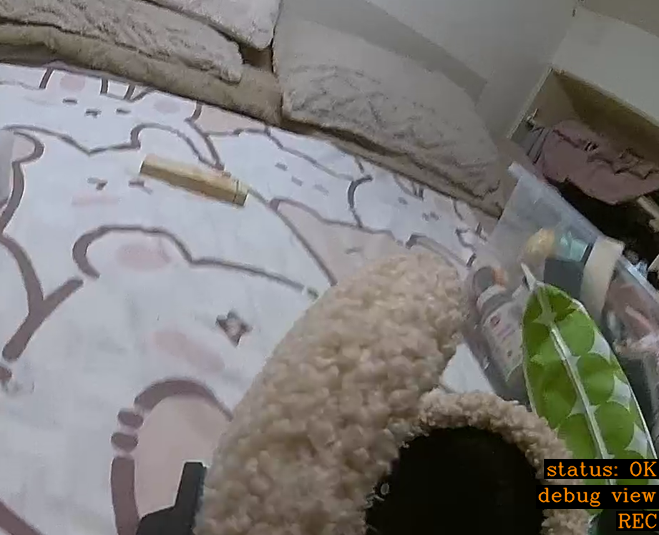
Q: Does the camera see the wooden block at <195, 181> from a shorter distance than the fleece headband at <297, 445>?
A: No.
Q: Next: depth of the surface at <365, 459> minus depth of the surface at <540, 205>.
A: Close to -36.3 cm.
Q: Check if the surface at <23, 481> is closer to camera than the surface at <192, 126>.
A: Yes.
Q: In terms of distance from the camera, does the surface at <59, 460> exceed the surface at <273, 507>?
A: Yes.
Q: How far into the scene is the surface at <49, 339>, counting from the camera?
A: Roughly 21.0 cm from the viewpoint.
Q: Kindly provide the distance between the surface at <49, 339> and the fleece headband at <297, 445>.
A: I'd say 20.5 cm.
